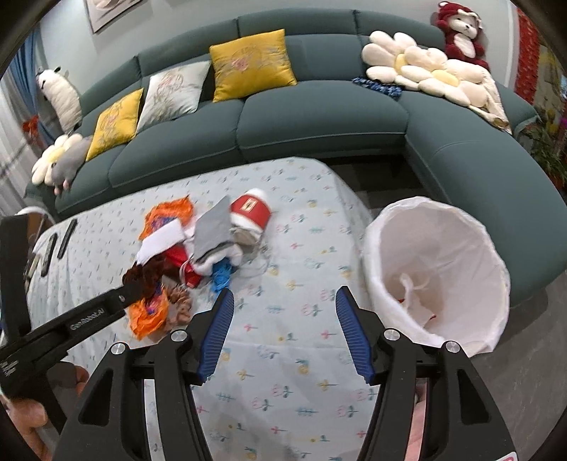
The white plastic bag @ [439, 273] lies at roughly 37.1 centimeters from the camera.
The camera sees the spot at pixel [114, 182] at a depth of 82.5 centimeters.
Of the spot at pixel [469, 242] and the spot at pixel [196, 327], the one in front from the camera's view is the spot at pixel [196, 327].
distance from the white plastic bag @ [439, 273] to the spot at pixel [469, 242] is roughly 10.6 centimeters
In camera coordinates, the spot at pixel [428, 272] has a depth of 38.7 centimeters.
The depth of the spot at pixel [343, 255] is 30.4 centimeters.
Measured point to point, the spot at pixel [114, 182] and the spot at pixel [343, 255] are 111.1 centimeters apart.
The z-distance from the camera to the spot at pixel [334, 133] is 74.8 centimeters.
